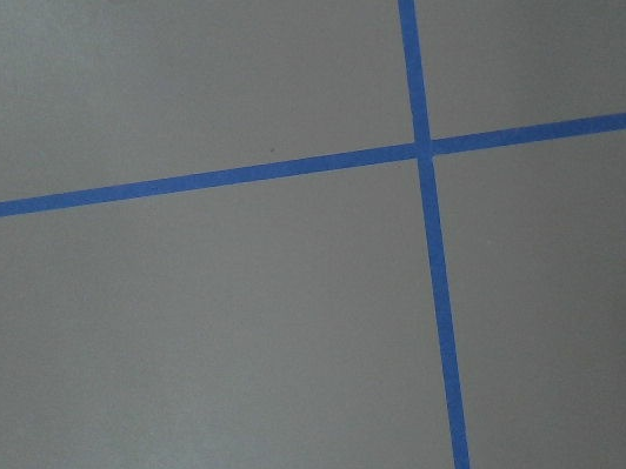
what's the real distance the spot at pixel (105, 410) to the spot at pixel (421, 26)
Use meters.
0.338 m
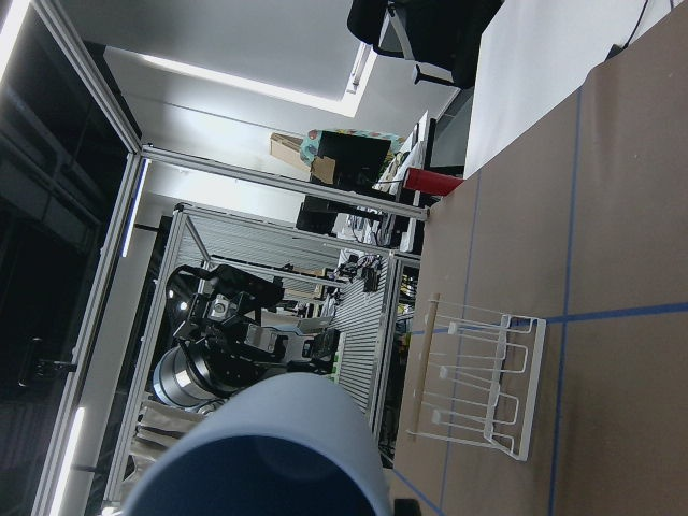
what's the real distance the spot at pixel (676, 60) to the spot at pixel (252, 361)
Use meters.
0.640 m
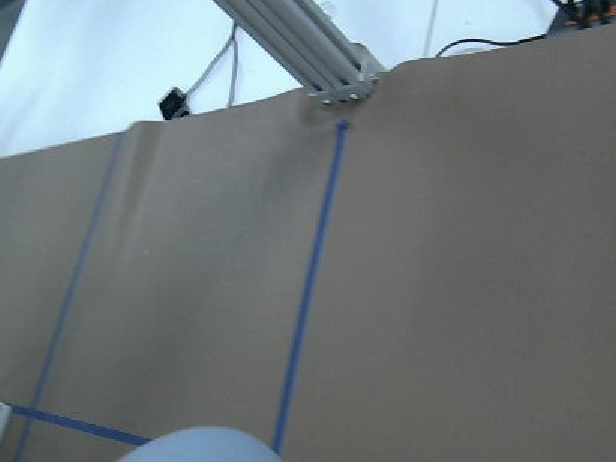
what's the real distance the spot at pixel (30, 230) to the spot at pixel (26, 285)
Use meters.
0.098 m
